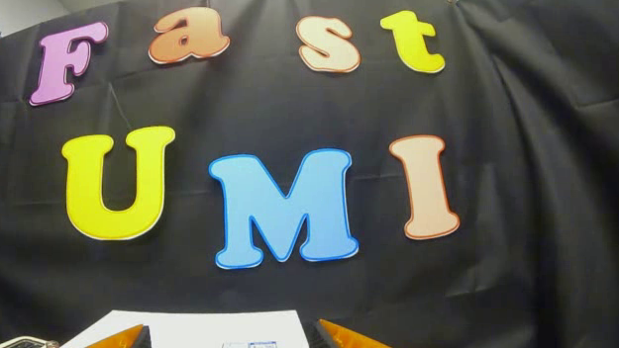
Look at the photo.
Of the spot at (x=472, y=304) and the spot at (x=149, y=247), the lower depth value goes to the spot at (x=149, y=247).
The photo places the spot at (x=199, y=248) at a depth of 701mm.
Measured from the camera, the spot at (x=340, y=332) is 130mm away.
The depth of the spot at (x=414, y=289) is 770mm.
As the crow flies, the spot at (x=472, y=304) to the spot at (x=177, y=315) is 798mm.
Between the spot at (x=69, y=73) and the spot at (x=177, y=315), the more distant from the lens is the spot at (x=69, y=73).
